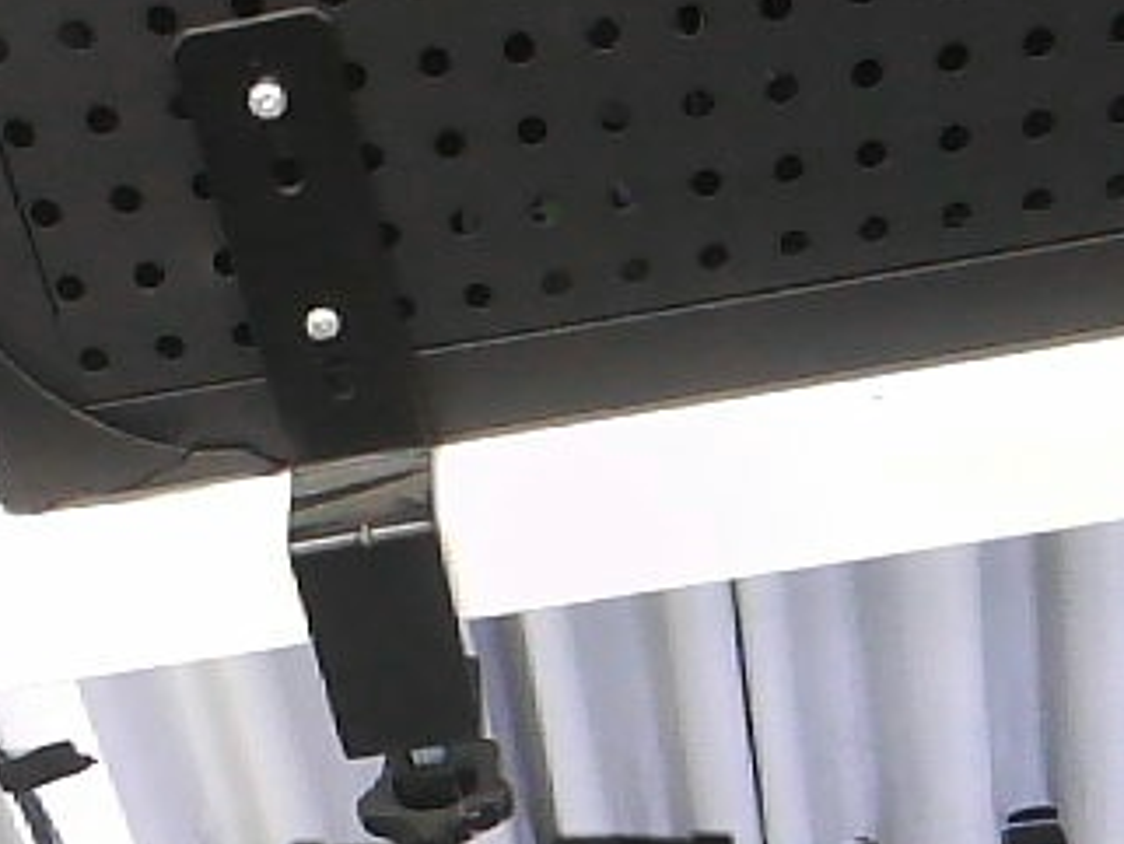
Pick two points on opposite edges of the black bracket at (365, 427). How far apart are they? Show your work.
Actual size ~ 2.8 cm
Edges: (292, 444), (422, 414)
Size in pixels = sqrt((422 - 292)**2 + (444 - 414)**2) = 133 px
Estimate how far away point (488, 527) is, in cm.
35.3
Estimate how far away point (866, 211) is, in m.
0.340
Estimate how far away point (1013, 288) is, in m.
0.351
